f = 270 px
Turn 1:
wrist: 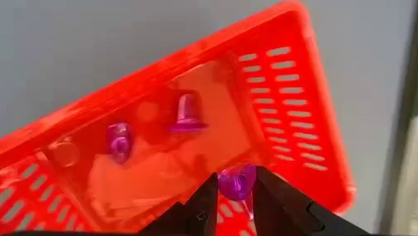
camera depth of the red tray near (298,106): 13.8 centimetres.
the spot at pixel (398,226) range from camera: 25.7 centimetres.
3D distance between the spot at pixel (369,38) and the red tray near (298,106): 11.4 centimetres.
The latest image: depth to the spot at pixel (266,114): 16.4 centimetres.
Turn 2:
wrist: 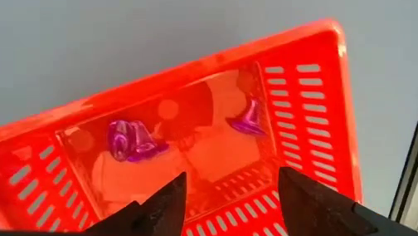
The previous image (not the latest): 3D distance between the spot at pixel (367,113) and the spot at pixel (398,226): 12.8 centimetres.
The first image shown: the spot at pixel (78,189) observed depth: 14.6 centimetres.
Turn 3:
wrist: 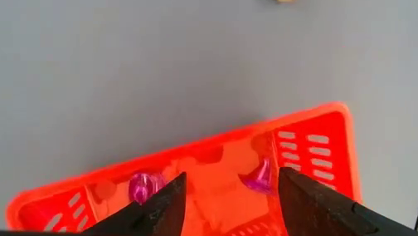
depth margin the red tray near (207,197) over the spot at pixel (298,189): 8.6 centimetres.
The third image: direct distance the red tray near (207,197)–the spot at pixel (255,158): 4.1 centimetres.
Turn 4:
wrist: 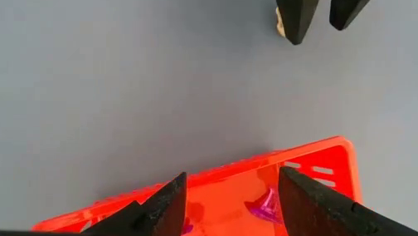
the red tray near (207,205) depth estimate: 17.2 centimetres.
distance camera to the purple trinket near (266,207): 17.9 centimetres.
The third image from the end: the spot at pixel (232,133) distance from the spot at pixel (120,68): 7.6 centimetres.
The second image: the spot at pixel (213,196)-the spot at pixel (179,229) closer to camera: The spot at pixel (179,229).
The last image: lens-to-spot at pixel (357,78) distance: 20.4 centimetres.
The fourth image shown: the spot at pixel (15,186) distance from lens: 14.7 centimetres.
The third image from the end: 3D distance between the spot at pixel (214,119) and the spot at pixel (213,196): 5.0 centimetres.
